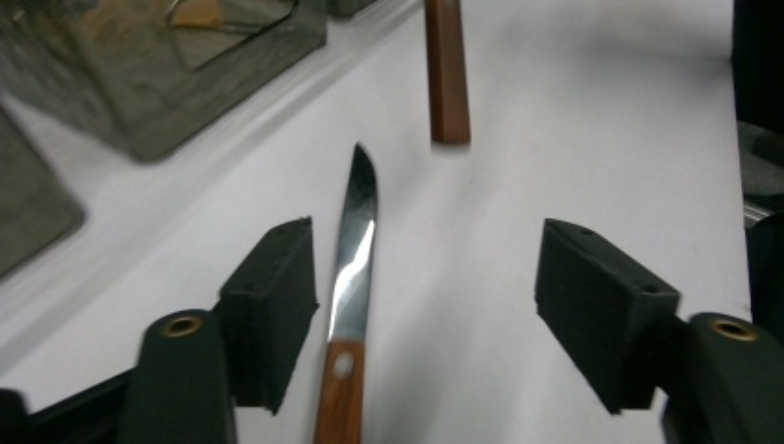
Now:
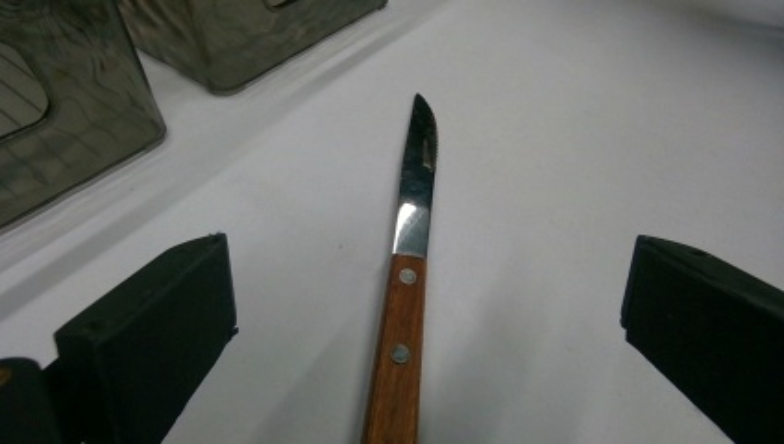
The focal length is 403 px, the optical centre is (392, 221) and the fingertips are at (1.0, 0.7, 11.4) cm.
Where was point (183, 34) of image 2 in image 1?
[96, 105]
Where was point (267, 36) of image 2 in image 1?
[191, 96]
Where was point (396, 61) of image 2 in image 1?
[337, 106]
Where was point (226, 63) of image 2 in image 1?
[148, 130]
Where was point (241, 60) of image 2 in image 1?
[166, 124]
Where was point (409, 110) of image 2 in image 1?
[350, 161]
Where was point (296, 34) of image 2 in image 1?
[227, 88]
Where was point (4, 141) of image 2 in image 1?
out of view
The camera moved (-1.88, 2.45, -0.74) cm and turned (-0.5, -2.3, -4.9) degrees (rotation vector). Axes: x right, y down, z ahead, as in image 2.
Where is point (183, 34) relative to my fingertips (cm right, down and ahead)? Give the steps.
Same point in image 1: (96, 105)
Lens distortion: small
Corrected for the turn = (96, 105) rotated by (0.5, 2.3, 4.9) degrees = (130, 81)
Shift in x = 130 - 183 = -53 px
Pixels from centre = 130 - 392 = -262 px
Depth = (focal length * move right - pixels from centre * move ahead) / shift = (403 * (-1.88) - (-262) * (-0.74)) / (-53) = (-757.64 - 193.88) / (-53) = -951.52 / (-53) = 18.0 cm
Right of the camera ≈ -9.4 cm
Down from the camera ≈ -8.5 cm
From the fingertips = (right, down, depth) - fingertips = (-9.4, -8.5, 18.0) - (1.0, 0.7, 11.4) = (-10.4, -9.2, 6.6) cm
Would the fingertips close on that exact spot? no
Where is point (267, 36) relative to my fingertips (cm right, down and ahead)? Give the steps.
Same point in image 1: (191, 96)
Lens distortion: small
Corrected for the turn = (191, 96) rotated by (0.5, 2.3, 4.9) degrees = (222, 79)
Shift in x = 222 - 267 = -45 px
Pixels from centre = 222 - 392 = -170 px
Depth = (focal length * move right - pixels from centre * move ahead) / shift = (403 * (-1.88) - (-170) * (-0.74)) / (-45) = (-757.64 - 125.8) / (-45) = -883.44 / (-45) = 19.6 cm
Right of the camera = (x - centre x) * depth / focal length = (267 - 392) * 19.6 / 403 = -6.1 cm
Down from the camera = (y - centre y) * depth / focal length = (36 - 221) * 19.6 / 403 = -9.0 cm
From the fingertips = (right, down, depth) - fingertips = (-6.1, -9.0, 19.6) - (1.0, 0.7, 11.4) = (-7.1, -9.7, 8.2) cm
Would the fingertips close on that exact spot? no
